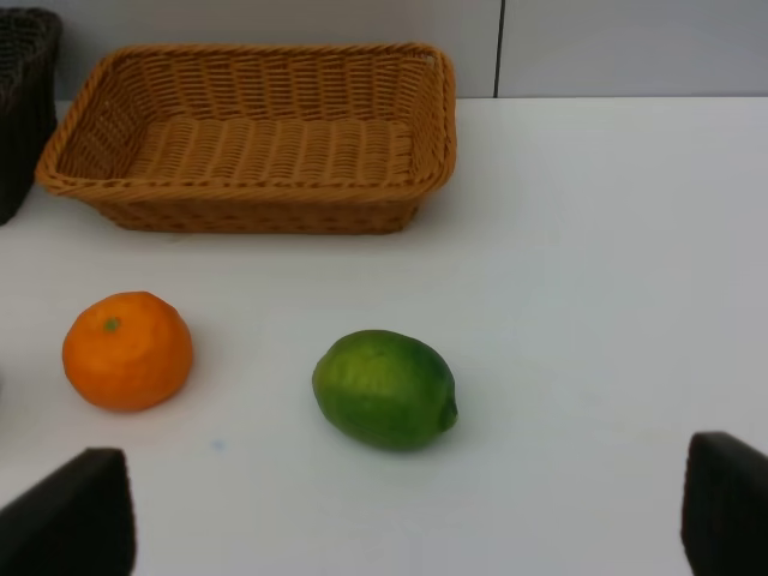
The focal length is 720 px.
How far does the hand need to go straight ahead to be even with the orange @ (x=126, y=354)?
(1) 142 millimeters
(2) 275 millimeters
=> 2
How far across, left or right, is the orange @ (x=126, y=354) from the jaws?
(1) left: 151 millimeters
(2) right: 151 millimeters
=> 1
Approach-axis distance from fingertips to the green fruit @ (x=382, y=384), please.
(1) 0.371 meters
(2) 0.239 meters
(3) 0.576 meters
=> 2
